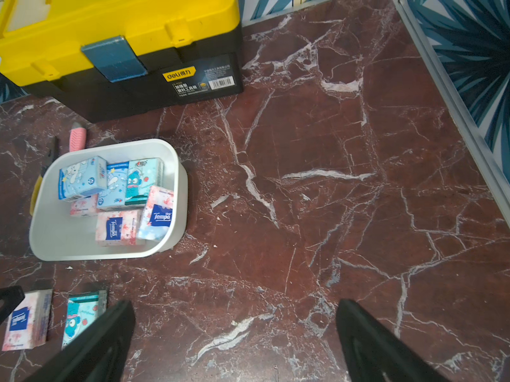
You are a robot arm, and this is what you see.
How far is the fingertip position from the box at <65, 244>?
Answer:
About 397 mm from the box at <65, 244>.
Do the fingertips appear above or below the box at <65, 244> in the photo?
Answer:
In the photo, the fingertips are below the box at <65, 244>.
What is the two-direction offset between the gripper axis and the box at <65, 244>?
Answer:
The gripper should go 289 mm left and 157 mm down.
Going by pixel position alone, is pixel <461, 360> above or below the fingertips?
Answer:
In the picture, pixel <461, 360> is below the fingertips.
